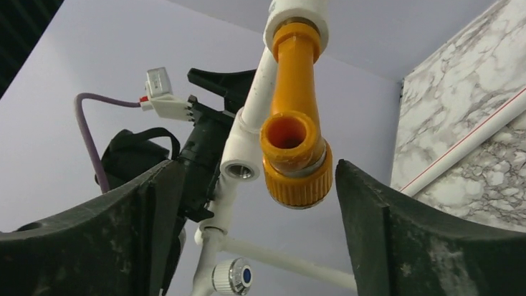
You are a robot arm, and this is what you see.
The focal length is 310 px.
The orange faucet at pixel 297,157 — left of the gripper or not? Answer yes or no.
No.
